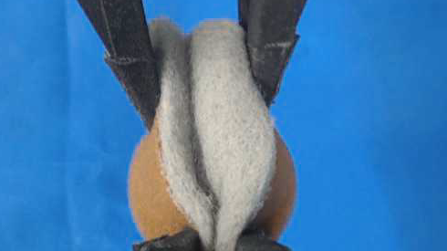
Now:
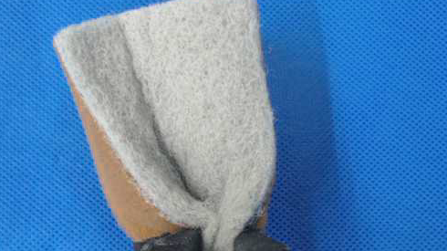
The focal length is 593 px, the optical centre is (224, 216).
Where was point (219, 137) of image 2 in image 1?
moved
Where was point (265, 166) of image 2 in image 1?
moved
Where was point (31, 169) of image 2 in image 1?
out of view
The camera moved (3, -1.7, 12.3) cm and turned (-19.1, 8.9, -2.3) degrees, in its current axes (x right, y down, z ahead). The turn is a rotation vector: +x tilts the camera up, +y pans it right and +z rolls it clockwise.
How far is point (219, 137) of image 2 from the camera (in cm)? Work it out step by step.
Same point in image 1: it moved, so can't triangulate
Depth by eye ≈ 15.6 cm
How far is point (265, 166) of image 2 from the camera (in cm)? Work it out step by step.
Same point in image 1: it moved, so can't triangulate
Depth by eye ≈ 15.1 cm
